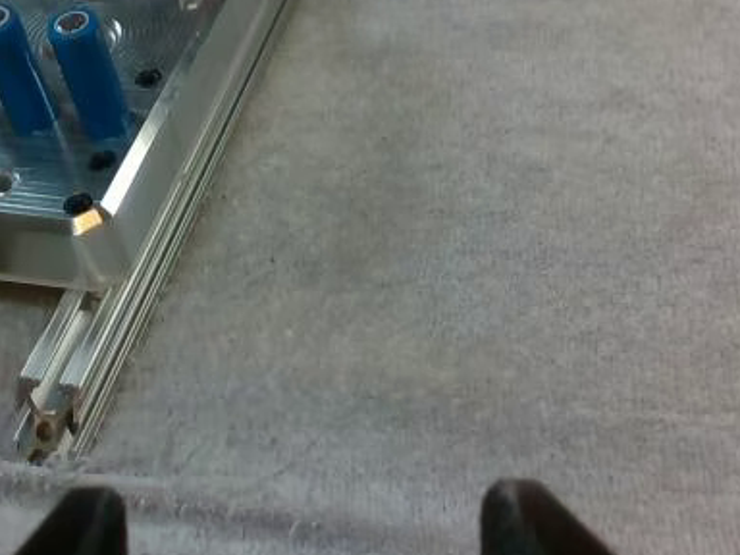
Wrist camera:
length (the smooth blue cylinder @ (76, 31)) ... 2 inches
